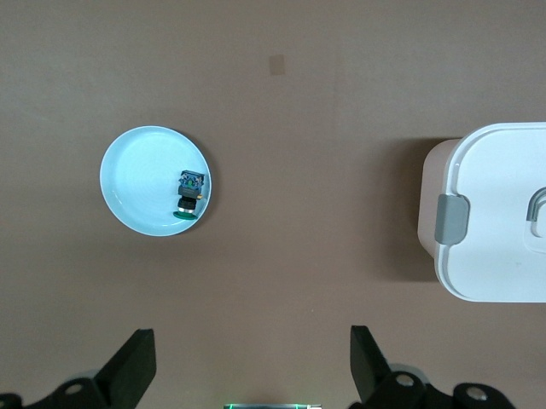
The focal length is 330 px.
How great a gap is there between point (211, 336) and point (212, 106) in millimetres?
422

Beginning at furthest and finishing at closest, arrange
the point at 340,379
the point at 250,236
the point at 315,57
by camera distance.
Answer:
the point at 340,379
the point at 250,236
the point at 315,57

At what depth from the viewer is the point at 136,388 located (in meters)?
0.129

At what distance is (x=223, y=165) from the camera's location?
556mm

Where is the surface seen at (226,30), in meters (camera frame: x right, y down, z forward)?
(-0.076, -0.277, 0.510)

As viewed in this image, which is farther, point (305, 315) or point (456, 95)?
point (305, 315)

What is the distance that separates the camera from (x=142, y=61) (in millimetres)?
522

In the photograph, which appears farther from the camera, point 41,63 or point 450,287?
point 41,63

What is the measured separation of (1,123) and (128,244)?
287 mm

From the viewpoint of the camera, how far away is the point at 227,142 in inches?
21.55

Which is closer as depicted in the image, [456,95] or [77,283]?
[456,95]

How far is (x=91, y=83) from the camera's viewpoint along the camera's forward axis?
53.0 cm

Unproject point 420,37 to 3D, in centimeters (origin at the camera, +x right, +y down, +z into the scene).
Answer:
(22.4, -26.6, 50.8)

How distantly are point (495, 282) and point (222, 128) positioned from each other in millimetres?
453

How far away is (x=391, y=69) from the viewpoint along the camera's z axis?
51.9cm

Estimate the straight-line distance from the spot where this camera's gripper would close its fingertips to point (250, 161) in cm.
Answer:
41.5

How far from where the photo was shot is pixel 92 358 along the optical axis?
64.2 centimetres

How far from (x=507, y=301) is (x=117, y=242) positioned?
0.612 meters

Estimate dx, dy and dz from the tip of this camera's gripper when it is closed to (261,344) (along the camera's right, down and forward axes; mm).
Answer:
(-17, 199, 466)

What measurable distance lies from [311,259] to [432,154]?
26.2 centimetres

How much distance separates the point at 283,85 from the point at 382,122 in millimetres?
171

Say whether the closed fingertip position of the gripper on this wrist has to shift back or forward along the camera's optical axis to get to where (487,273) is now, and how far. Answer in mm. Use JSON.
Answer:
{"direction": "forward", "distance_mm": 260}

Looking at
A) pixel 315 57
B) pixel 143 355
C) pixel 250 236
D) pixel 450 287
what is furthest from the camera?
pixel 250 236

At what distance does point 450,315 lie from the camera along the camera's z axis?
610mm

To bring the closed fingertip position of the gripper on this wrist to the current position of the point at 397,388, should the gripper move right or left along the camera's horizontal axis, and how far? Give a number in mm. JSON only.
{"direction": "right", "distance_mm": 48}

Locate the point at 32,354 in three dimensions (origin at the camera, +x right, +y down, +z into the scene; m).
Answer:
(-0.475, 0.286, 0.641)

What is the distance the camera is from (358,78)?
1.714ft
